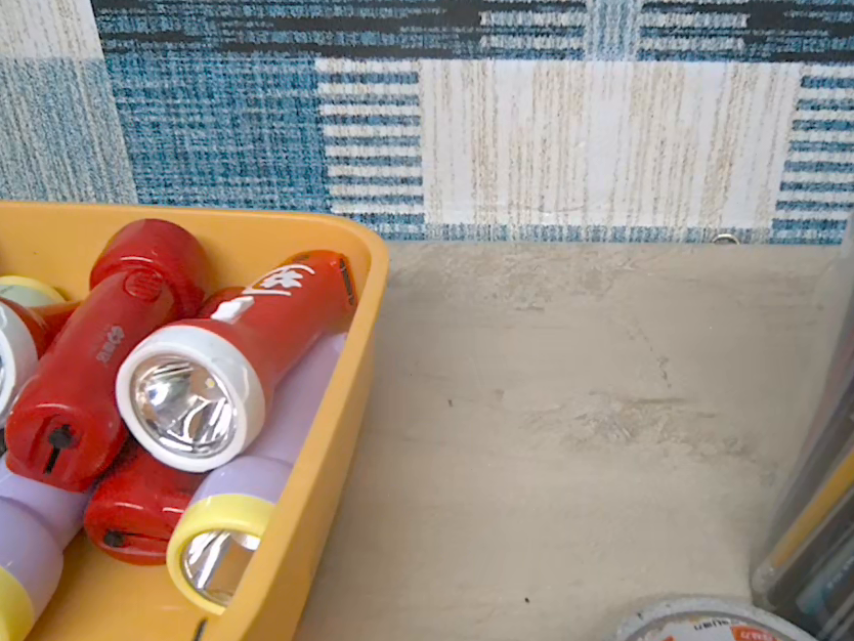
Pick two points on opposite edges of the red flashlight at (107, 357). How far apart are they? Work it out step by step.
Real size ~ 12.0 cm
Edge pixels: (36, 479), (182, 229)
Size in pixels = sqrt((182 - 36)**2 + (479 - 229)**2) = 290 px
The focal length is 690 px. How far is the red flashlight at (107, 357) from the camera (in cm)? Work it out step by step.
Depth = focal length * real size / size in pixels = 690 * 12.0 / 290 = 28.6 cm
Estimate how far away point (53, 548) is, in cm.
23.2
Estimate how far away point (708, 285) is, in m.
0.43
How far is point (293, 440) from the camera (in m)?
0.26
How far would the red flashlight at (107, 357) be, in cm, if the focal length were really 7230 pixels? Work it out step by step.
Depth = focal length * real size / size in pixels = 7230 * 12.0 / 290 = 299.2 cm
